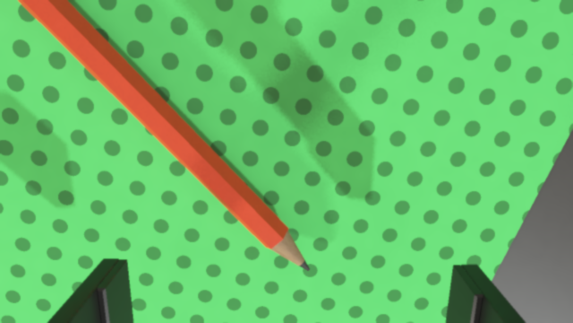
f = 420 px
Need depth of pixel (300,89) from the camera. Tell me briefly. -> 12.8 cm, roughly.
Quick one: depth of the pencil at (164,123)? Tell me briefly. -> Close to 12.1 cm.
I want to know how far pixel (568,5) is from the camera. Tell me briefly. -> Pixel (568,5) sits about 12.3 cm away.
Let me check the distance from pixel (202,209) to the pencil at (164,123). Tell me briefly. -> approx 3.3 cm
